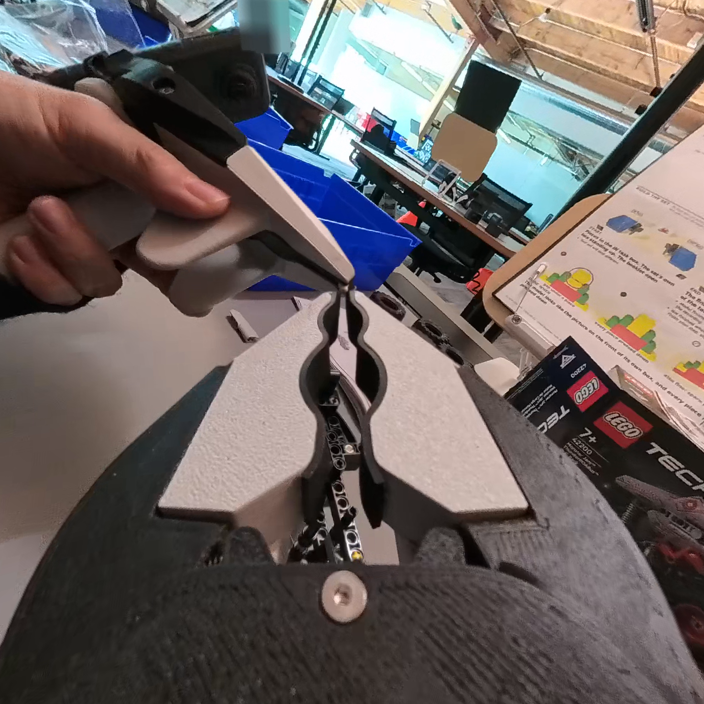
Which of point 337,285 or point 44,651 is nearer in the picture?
point 44,651

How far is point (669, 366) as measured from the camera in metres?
0.43

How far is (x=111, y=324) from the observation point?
0.28 m

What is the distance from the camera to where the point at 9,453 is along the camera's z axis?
0.18 metres

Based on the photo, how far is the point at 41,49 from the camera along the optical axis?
0.61 meters

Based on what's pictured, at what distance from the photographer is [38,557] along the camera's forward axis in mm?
163

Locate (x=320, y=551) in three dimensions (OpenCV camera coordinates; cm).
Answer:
(-1.6, 9.8, 19.8)

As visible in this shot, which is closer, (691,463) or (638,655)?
(638,655)

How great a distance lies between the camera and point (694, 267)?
452 millimetres

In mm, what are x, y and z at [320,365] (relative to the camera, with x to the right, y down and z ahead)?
(-9, 3, 102)

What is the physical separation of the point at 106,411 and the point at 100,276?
10.0cm

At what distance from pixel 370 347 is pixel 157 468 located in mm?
56

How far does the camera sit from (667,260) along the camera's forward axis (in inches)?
18.22

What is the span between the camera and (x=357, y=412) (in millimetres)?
342

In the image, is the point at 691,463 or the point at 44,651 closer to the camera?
the point at 44,651

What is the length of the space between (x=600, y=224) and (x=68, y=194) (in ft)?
1.88

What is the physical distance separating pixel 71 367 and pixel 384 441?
0.783ft

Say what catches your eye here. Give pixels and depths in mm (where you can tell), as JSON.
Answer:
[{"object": "instruction board", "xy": [679, 267], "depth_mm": 457}, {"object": "black chassis", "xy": [339, 441], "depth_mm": 219}, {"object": "box", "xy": [629, 466], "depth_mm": 335}, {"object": "blue bin", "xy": [331, 217]}]
